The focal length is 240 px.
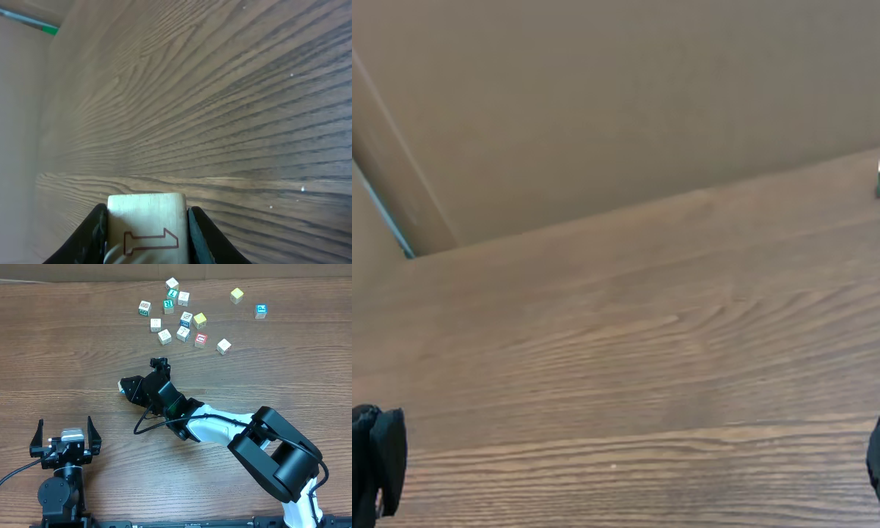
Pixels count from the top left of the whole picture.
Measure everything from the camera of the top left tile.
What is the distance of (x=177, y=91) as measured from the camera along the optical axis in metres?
0.199

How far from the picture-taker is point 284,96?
0.132m

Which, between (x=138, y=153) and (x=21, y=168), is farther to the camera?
(x=21, y=168)

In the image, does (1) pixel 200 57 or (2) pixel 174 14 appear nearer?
(1) pixel 200 57

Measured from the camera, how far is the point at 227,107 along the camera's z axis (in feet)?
0.523

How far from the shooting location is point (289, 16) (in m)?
0.135

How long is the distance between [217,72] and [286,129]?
0.063 meters

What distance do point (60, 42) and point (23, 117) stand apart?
0.791ft

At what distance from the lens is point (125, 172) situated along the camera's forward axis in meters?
0.250

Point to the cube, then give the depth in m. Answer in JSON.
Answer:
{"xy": [146, 219], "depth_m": 0.080}

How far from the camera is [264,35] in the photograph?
0.145 meters

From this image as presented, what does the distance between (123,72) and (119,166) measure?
111 millimetres

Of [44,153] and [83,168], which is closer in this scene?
[83,168]

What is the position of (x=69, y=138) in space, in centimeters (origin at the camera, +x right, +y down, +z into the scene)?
(-19.4, 1.3, 41.6)

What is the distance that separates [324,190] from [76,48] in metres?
0.466

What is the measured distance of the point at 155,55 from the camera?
0.230m

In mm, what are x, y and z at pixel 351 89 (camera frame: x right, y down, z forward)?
(77, -19, 110)

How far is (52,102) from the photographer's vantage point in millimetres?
555
